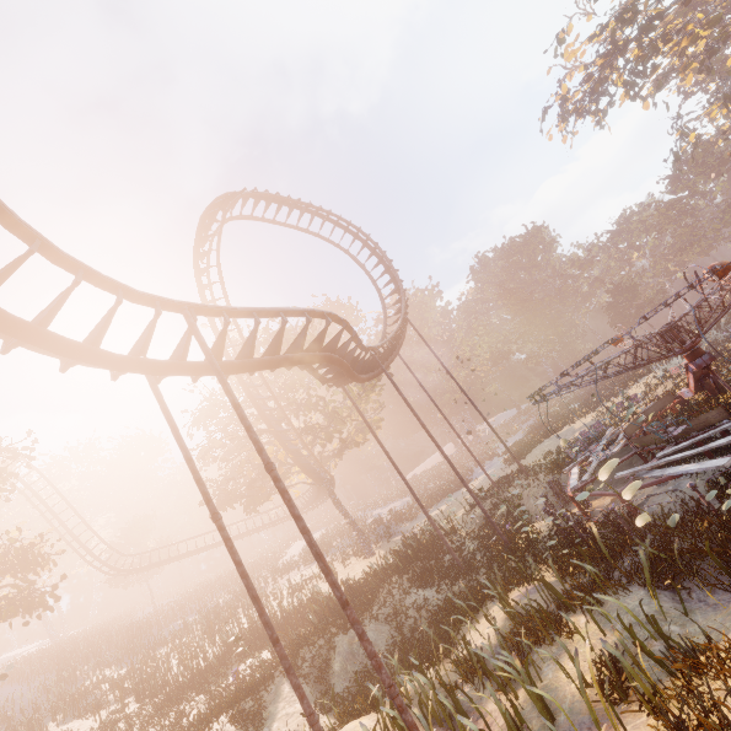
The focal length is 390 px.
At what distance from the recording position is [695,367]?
13060 mm

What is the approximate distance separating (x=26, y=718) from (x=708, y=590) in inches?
1257

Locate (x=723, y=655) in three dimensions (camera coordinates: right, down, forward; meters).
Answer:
(4.81, 3.91, 5.43)

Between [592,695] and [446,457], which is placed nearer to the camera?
[592,695]

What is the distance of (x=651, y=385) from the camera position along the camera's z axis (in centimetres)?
2506

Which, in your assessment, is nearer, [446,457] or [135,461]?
[446,457]

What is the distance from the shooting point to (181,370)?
27.9 ft

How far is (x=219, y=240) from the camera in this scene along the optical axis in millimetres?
20968

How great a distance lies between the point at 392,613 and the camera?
572 inches

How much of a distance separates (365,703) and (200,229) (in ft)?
71.4

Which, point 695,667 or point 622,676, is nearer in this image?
point 695,667

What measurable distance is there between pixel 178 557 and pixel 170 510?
4298 centimetres

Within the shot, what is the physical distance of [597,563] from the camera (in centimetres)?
1026

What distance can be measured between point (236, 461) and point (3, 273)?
25.9m

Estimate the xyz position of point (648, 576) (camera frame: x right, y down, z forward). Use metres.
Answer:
(5.38, 4.04, 7.65)

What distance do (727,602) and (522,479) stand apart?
609 inches

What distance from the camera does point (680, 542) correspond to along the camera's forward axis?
8.40 metres

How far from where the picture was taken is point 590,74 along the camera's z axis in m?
31.6

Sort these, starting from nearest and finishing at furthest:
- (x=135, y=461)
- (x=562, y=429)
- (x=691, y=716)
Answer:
1. (x=691, y=716)
2. (x=562, y=429)
3. (x=135, y=461)

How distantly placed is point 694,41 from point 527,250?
1502 inches

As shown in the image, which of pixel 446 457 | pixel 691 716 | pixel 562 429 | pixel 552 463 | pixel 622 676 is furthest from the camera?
pixel 562 429

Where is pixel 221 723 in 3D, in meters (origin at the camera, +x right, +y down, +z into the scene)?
(-4.59, 11.37, 12.35)

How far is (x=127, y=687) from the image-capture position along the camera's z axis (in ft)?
71.0
